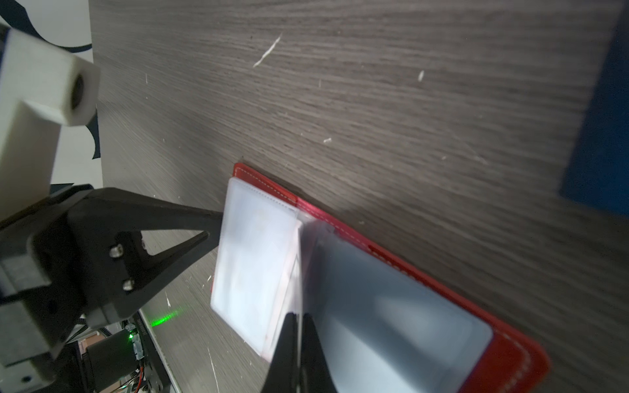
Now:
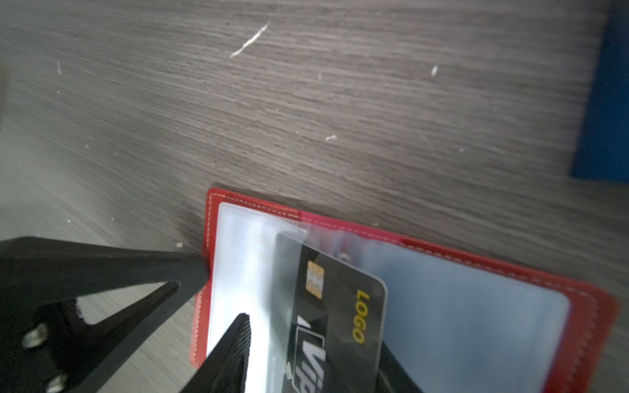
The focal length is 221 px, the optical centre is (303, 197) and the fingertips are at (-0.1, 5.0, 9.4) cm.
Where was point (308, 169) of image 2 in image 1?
[309, 167]
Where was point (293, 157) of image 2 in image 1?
[298, 156]
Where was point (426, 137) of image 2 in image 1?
[409, 143]
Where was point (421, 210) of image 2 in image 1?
[402, 214]
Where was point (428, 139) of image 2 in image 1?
[411, 145]
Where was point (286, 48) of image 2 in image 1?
[294, 57]
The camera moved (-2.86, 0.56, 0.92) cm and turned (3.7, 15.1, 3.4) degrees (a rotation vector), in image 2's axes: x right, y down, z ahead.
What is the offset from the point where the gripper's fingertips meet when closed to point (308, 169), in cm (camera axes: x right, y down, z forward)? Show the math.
Match in image 1: (309, 167)
Lens distortion: small
Corrected for the turn = (309, 167) rotated by (-3.7, -15.1, -3.4) degrees = (249, 182)
Disparity in x = 249 - 308 = -59 px
Pixels from centre = 249 - 303 = -54 px
Depth = (focal length · move right - pixels from centre · move ahead) / disparity = (221 · (-2.86) - (-54) · 0.92) / (-59) = (-632.06 - (-49.68)) / (-59) = -582.38 / (-59) = 9.9 cm
Right of the camera = (x - centre x) · depth / focal length = (308 - 303) · 9.9 / 221 = 0.2 cm
Down from the camera = (y - centre y) · depth / focal length = (169 - 197) · 9.9 / 221 = -1.3 cm
From the fingertips = (right, down, depth) - fingertips = (0.2, -1.3, 9.9) - (-0.1, 5.0, 9.4) = (0.3, -6.3, 0.5) cm
Between the fingers? no
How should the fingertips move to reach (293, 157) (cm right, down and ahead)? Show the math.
Match in image 1: (298, 156)
Lens distortion: small
Corrected for the turn = (298, 156) rotated by (-3.7, -15.1, -3.4) degrees = (236, 171)
Disparity in x = 236 - 293 = -57 px
Pixels from centre = 236 - 303 = -67 px
Depth = (focal length · move right - pixels from centre · move ahead) / disparity = (221 · (-2.86) - (-67) · 0.92) / (-57) = (-632.06 - (-61.64)) / (-57) = -570.42 / (-57) = 10.0 cm
Right of the camera = (x - centre x) · depth / focal length = (293 - 303) · 10.0 / 221 = -0.5 cm
Down from the camera = (y - centre y) · depth / focal length = (157 - 197) · 10.0 / 221 = -1.8 cm
From the fingertips = (right, down, depth) - fingertips = (-0.5, -1.8, 10.0) - (-0.1, 5.0, 9.4) = (-0.4, -6.8, 0.6) cm
Between the fingers? no
